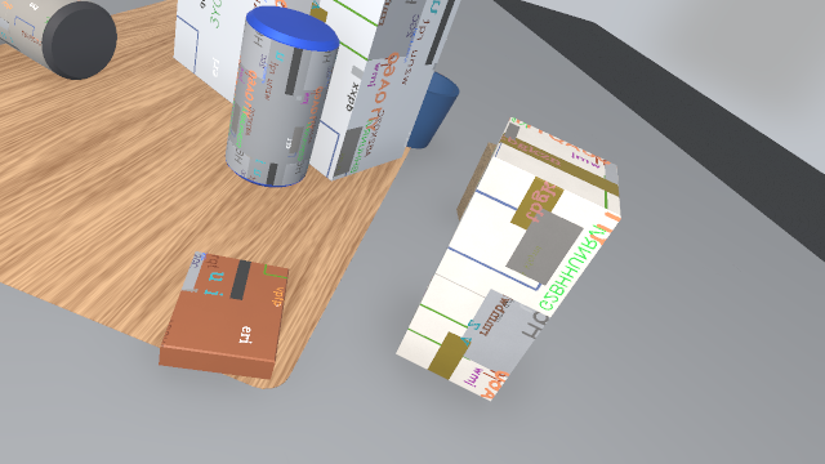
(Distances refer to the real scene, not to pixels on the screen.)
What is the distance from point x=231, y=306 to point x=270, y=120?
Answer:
14.8cm
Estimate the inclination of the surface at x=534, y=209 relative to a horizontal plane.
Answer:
90°
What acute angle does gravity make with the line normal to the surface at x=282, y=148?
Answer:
90°
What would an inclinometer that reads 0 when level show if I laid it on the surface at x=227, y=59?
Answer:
90°
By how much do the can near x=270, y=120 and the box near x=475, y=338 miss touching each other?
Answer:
14.1cm
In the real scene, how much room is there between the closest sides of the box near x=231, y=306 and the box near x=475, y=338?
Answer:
7.3cm
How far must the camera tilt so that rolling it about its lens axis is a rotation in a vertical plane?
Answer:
34°
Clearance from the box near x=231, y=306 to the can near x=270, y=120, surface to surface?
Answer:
10.2cm
